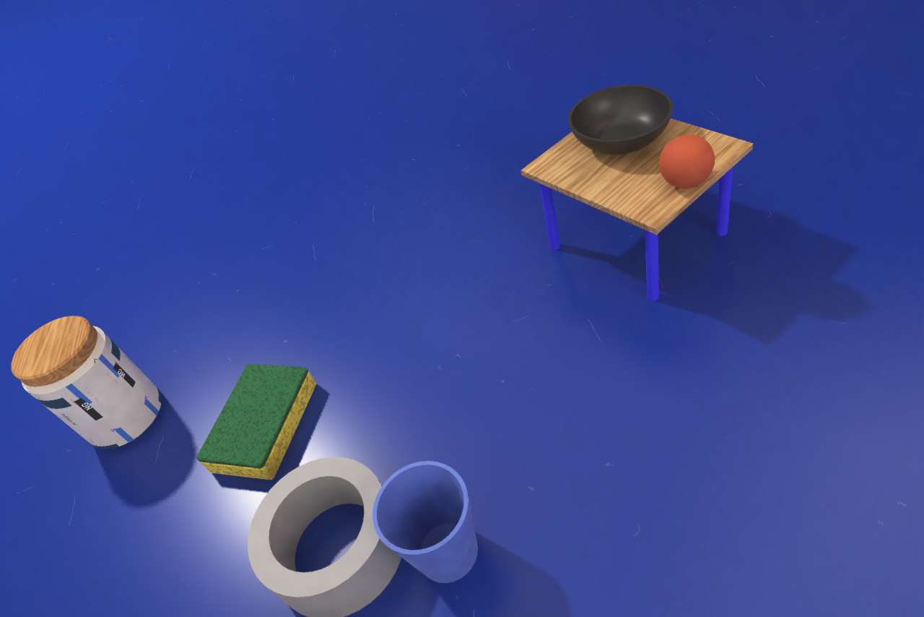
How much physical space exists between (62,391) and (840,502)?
2.108 ft

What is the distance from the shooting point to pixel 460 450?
559mm

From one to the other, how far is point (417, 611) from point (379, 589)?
3.4cm

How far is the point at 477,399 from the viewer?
591mm

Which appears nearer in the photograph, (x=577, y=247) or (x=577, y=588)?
(x=577, y=588)

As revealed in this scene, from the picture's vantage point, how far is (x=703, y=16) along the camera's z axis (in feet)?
3.193

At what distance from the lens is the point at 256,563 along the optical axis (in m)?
0.477

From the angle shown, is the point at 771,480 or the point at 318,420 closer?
the point at 771,480

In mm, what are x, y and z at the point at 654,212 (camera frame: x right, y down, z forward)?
(164, -81, 550)

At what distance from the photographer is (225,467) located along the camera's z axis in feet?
1.916

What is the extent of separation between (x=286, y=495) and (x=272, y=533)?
0.096 feet

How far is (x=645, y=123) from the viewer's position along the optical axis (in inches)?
24.83

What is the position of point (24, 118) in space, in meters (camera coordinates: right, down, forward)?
(-0.907, -0.392, 1.338)

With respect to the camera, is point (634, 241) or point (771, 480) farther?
point (634, 241)

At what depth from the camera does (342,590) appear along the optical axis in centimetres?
45.8

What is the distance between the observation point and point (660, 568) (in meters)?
0.456

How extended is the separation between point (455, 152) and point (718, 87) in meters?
0.353
